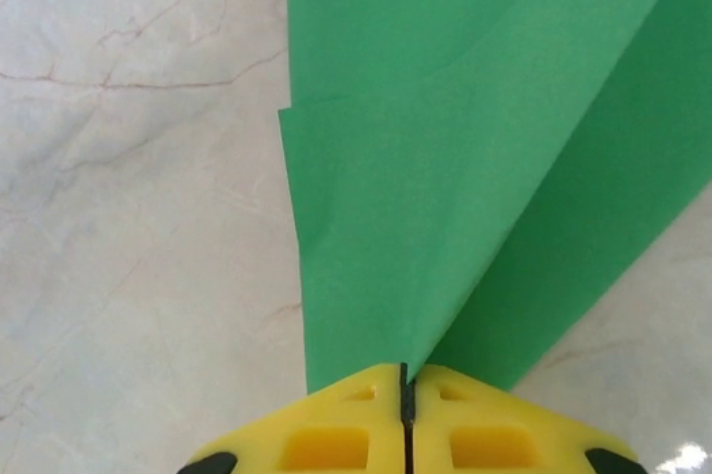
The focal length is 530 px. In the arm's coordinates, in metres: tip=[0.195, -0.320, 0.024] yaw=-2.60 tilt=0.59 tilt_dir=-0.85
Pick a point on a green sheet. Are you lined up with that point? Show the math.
Green sheet: pixel (536, 50)
Where the gripper would land: (413, 383)
Offset right in the picture ≈ 0.025 m
Offset up in the picture ≈ 0.062 m
Picture right, in the arm's axes = (cos(yaw), sin(yaw)) = (cos(-2.60), sin(-2.60)) = (-0.857, -0.516)
Picture up, in the arm's axes = (-sin(yaw), cos(yaw)) = (0.516, -0.857)
Move = offset right * picture right + offset up * picture up = 0.025 * (-0.857, -0.516) + 0.062 * (0.516, -0.857) = (0.011, -0.066) m
Target = tip + move = (0.195, -0.320) + (0.011, -0.066) = (0.206, -0.386) m
Length of the move = sqrt(0.011^2 + (-0.066)^2) = 0.067 m
Lined up (within 0.02 m)? 0.067 >= 0.02, so no
